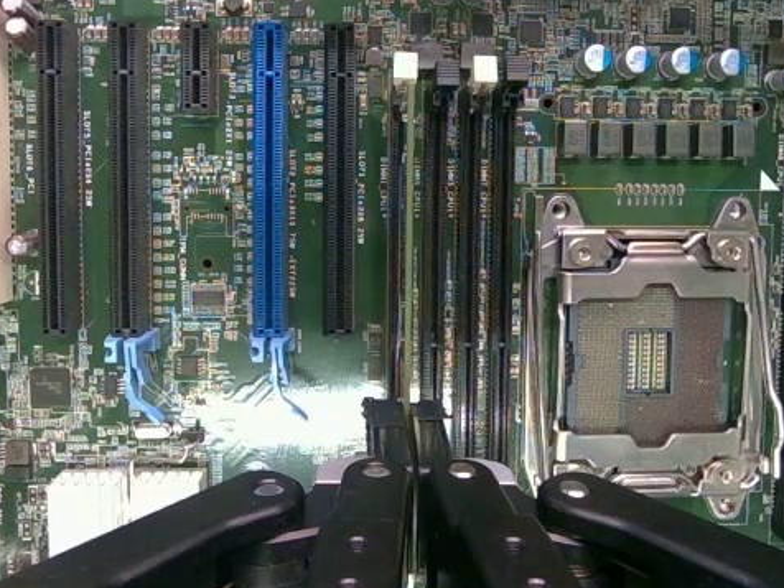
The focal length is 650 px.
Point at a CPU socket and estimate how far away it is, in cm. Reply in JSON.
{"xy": [649, 381], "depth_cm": 20.1}
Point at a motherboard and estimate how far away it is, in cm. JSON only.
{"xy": [242, 163], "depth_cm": 19.5}
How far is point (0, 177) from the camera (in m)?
0.186
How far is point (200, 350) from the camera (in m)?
0.196
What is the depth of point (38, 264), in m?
0.192
